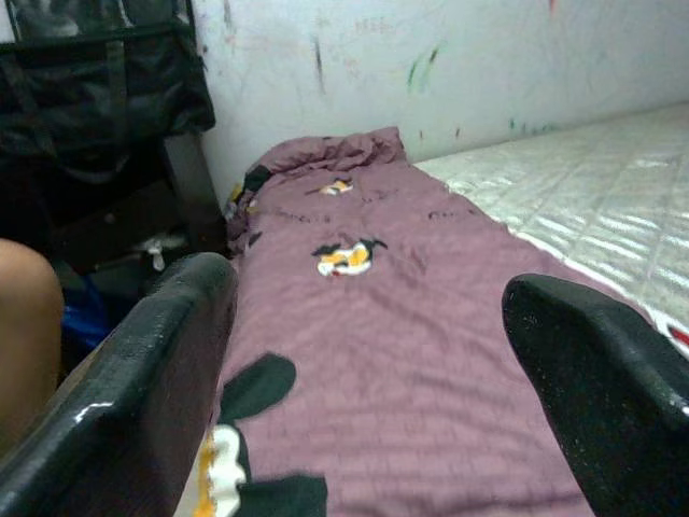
For this image, determine the depth of the surface at (210, 68).
A. 127 centimetres B. 234 centimetres C. 788 centimetres D. 429 centimetres
A
Looking at this photo, would you say the surface at (42, 220) is nearer to the camera than the surface at (387, 355)?
A. Yes B. No
B
What's the depth of the surface at (294, 318) in this frame?
A. 55 centimetres B. 99 centimetres
A
Checking: how far is the surface at (238, 469) from my camera right now?
A. 14 centimetres B. 8 centimetres C. 22 centimetres D. 35 centimetres
D
So how far away from us is the surface at (409, 238) in this picture?
A. 106 centimetres B. 232 centimetres C. 72 centimetres D. 157 centimetres
C
